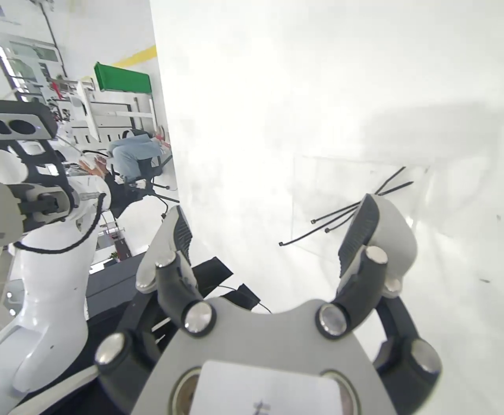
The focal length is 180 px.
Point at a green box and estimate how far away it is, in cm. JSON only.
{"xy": [122, 78], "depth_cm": 188.0}
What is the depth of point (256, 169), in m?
0.25
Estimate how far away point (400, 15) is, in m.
0.12
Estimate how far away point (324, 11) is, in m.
0.15
